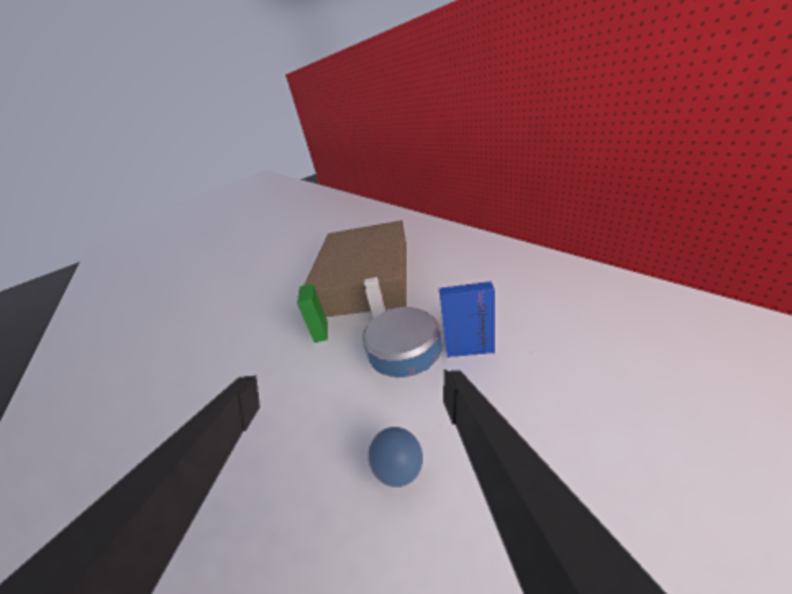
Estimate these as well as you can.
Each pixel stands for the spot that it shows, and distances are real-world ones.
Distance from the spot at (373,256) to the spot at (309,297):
13.4 cm
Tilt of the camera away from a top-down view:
56 degrees
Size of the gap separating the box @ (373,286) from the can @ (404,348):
2.0 cm
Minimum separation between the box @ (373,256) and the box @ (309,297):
1.0 cm
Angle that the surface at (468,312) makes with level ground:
90 degrees
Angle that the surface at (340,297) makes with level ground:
90 degrees
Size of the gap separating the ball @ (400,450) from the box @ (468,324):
10.8 cm
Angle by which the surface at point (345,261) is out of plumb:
90 degrees
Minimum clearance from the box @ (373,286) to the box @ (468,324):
9.2 cm
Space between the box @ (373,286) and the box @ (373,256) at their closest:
1.5 cm
